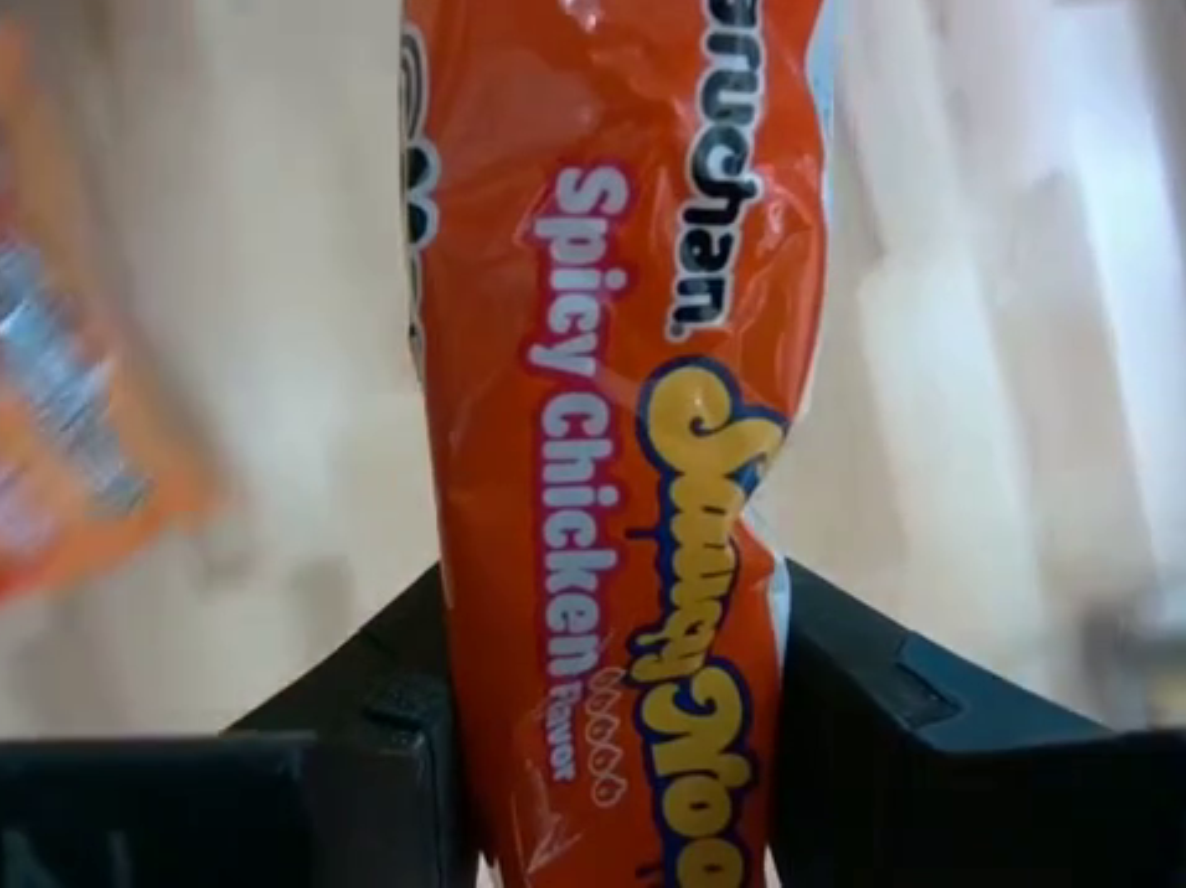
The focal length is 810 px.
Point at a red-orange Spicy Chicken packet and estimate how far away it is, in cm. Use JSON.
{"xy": [619, 368], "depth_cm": 6.0}
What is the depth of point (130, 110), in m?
0.235
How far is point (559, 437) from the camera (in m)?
0.060
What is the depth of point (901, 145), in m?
0.263
